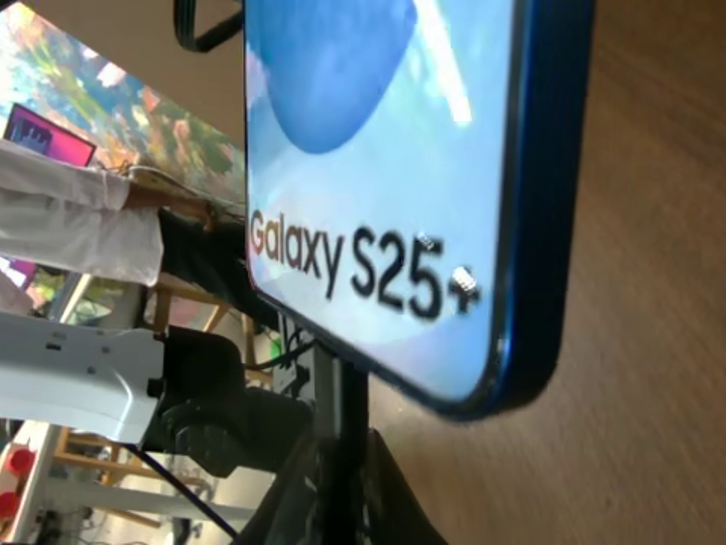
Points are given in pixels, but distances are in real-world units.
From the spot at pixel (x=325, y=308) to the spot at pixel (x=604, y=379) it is 0.26 metres.
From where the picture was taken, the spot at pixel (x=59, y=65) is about 2.18 metres away.
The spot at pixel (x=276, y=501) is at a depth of 0.06 metres.
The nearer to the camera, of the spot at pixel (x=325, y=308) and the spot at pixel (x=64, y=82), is the spot at pixel (x=325, y=308).
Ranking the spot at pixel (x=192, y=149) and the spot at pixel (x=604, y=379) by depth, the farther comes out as the spot at pixel (x=192, y=149).
